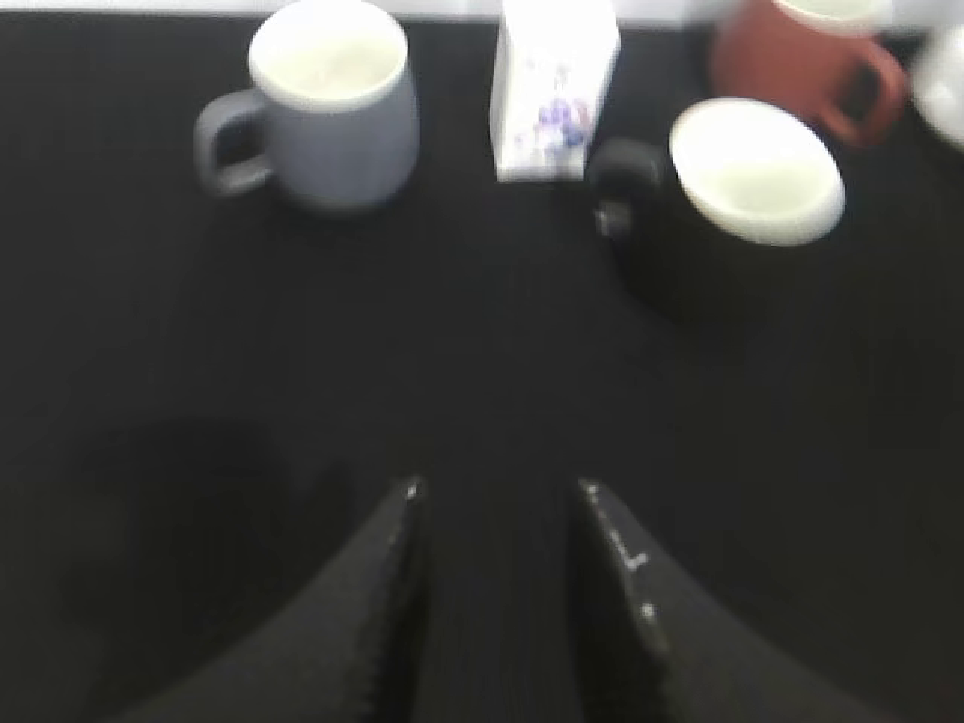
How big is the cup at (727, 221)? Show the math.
Real span ≈ 12.5 cm
Endpoints: (682, 113), (767, 316)
Span in the image = √((767 - 682)² + (316 - 113)²) = 220 px
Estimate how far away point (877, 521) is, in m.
0.364
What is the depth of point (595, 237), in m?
0.439
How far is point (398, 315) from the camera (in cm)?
39.9
